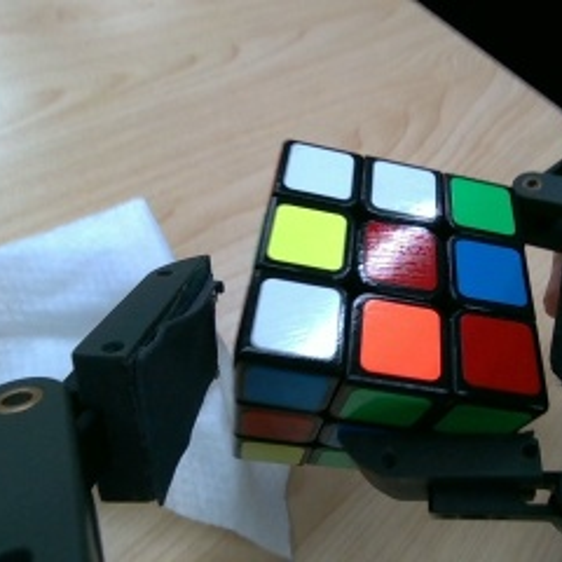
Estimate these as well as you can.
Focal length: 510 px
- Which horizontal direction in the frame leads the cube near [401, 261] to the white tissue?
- Left
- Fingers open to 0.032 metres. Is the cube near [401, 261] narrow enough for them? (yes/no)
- No
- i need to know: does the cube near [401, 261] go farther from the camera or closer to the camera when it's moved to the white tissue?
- Farther
